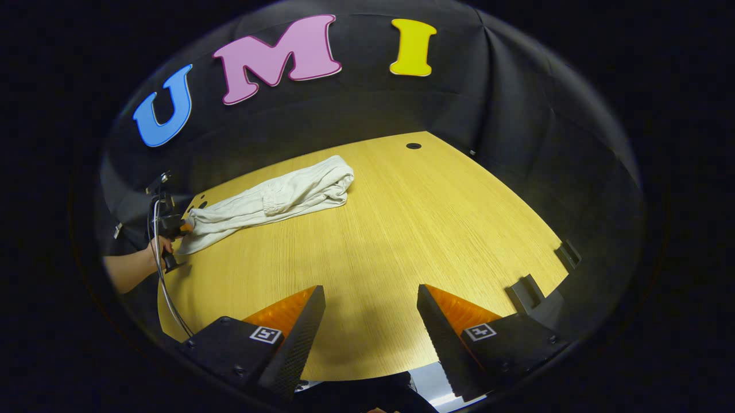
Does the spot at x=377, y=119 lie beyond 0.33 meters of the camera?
yes

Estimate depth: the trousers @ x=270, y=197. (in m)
It's about 0.420 meters away.

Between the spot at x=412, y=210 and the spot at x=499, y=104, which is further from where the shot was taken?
It would be the spot at x=499, y=104.

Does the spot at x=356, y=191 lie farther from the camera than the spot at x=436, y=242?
yes

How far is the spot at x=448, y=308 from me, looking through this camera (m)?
Approximately 0.098 meters.

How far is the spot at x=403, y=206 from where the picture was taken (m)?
About 0.391 meters from the camera.

